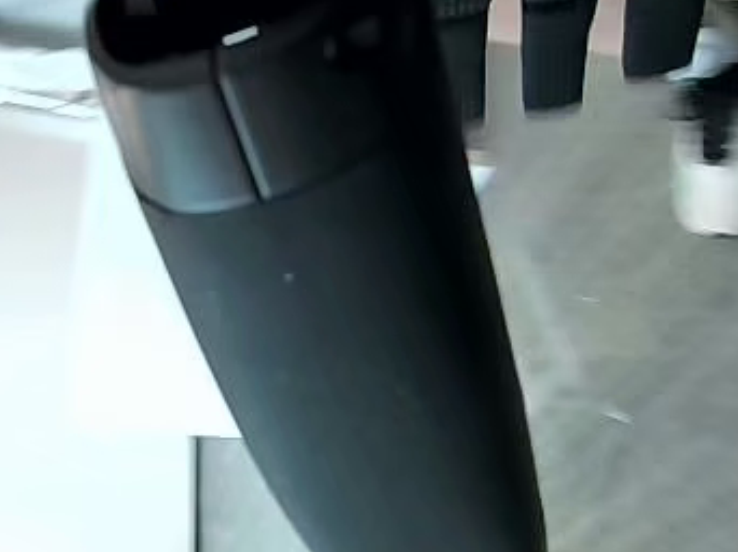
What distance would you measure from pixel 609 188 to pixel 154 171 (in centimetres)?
97.7

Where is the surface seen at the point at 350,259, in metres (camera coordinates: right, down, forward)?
(-0.002, -0.001, 0.057)

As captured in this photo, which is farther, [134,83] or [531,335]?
[531,335]

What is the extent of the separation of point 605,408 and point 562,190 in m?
0.328

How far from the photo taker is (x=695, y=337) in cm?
81.3

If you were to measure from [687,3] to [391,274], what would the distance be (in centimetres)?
10.4

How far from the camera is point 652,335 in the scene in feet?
2.819

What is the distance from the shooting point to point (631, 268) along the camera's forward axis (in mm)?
902

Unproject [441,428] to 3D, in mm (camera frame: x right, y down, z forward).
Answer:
(7, 16, 69)

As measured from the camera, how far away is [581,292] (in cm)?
96.2

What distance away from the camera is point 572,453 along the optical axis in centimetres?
92.0

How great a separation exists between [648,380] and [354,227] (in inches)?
34.54

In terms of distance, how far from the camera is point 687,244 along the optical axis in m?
0.840

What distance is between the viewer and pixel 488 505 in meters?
0.076

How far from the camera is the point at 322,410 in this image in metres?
0.066

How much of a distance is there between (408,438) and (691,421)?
83.0 centimetres

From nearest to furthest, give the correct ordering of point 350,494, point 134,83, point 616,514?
point 134,83, point 350,494, point 616,514

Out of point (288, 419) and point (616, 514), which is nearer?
point (288, 419)

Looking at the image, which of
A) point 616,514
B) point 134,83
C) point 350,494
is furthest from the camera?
point 616,514

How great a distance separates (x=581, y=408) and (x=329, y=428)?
36.15 inches

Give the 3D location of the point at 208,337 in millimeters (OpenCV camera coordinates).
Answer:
(-16, 6, 62)

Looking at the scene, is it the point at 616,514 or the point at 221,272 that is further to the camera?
the point at 616,514

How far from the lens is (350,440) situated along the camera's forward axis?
2.68 inches
